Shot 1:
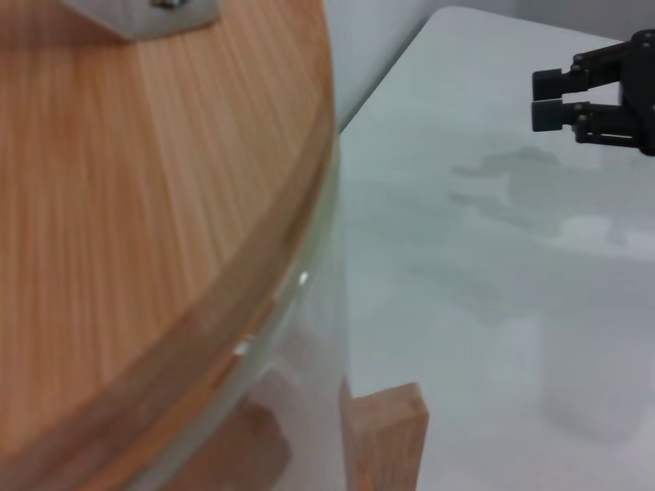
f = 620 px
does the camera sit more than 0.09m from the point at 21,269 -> no
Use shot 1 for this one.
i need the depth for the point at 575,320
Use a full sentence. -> The distance from the camera to the point at 575,320 comes out to 0.395m.
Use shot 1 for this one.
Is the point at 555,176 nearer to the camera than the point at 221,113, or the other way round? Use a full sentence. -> Of the point at 221,113 and the point at 555,176, the one in front from the camera's view is the point at 221,113.
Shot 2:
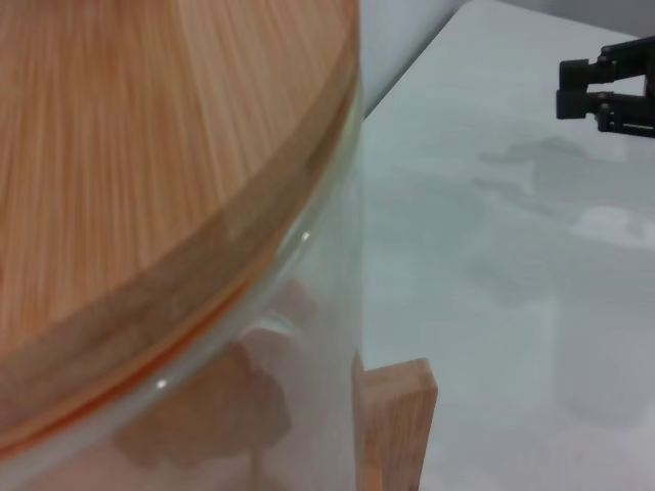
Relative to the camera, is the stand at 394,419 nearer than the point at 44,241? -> no
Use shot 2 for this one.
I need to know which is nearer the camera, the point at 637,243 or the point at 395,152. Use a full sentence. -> For the point at 637,243 versus the point at 395,152, closer to the camera is the point at 637,243.
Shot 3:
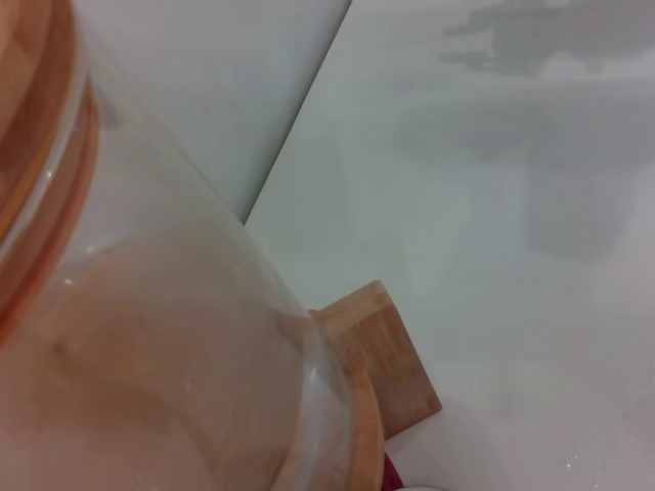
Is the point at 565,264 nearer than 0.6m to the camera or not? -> yes
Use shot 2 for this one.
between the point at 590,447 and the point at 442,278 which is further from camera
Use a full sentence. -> Of the pair the point at 590,447 and the point at 442,278, the one farther out is the point at 442,278.
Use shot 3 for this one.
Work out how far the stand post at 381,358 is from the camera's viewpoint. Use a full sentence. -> As far as I can tell, the stand post at 381,358 is 0.273m from the camera.
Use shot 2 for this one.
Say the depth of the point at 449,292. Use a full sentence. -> The distance from the camera to the point at 449,292 comes out to 0.413m.
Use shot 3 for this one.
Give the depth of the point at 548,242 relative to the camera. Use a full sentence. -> The point at 548,242 is at a depth of 0.378m.
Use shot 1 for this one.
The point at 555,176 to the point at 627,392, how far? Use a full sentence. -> From the point at 555,176 to the point at 627,392 it is 0.174m.
